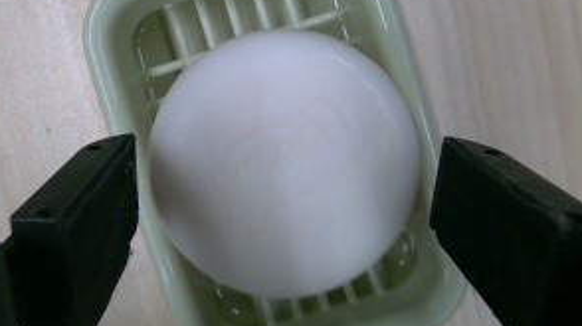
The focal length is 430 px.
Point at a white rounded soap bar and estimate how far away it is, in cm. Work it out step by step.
Pixel: (284, 159)
Edge pixels: (285, 30), (285, 297)
Span in the image = 297 - 30 = 267 px
True span ≈ 6.2 cm
Depth = focal length × true span / span in the image = 430 × 6.2 / 267 = 10.0 cm
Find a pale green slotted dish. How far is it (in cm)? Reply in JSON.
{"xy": [260, 10], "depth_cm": 13.3}
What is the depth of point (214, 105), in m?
0.097
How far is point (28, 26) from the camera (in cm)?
15.2
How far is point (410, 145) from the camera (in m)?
0.098
